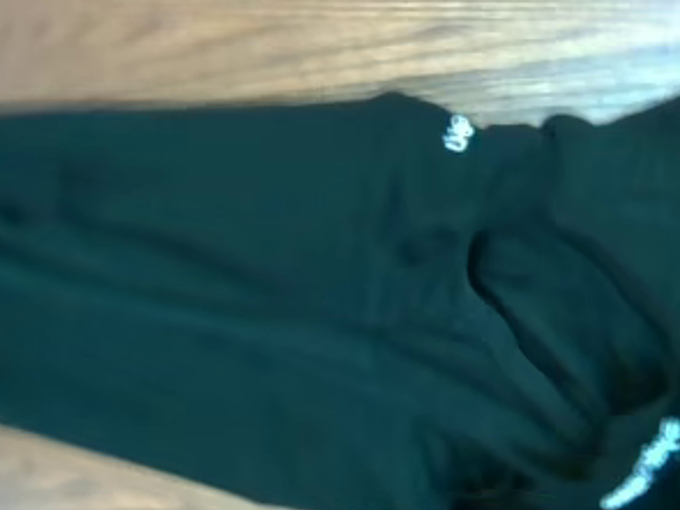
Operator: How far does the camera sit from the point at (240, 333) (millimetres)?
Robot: About 422 mm.
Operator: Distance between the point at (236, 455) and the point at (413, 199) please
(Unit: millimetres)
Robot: About 175 mm apart.
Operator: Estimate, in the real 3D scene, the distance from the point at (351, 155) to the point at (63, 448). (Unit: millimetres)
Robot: The distance is about 259 mm.
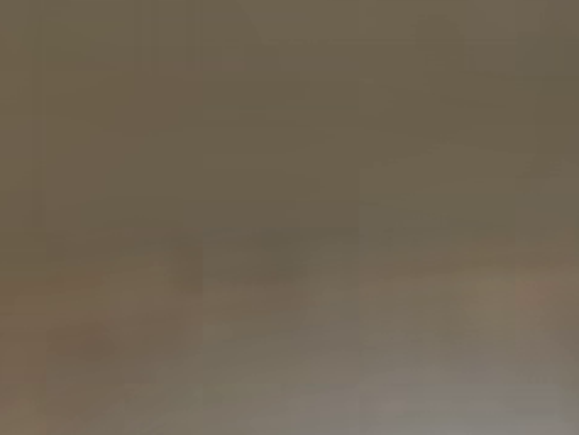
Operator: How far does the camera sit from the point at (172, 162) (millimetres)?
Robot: About 648 mm.
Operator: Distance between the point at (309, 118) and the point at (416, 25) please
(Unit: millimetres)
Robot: About 109 mm apart.
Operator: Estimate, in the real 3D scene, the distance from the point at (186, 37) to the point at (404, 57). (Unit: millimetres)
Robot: The distance is about 160 mm.
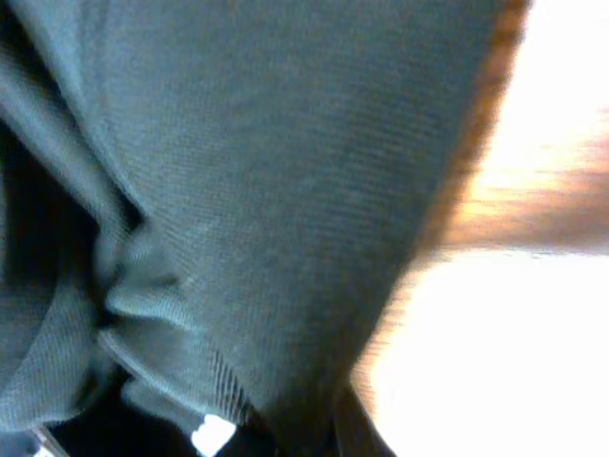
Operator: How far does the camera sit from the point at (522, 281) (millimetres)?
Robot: About 84 mm.
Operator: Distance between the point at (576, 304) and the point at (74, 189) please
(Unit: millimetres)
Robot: About 134 mm apart.
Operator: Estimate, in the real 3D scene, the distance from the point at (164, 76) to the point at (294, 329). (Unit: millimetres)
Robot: The distance is about 59 mm.
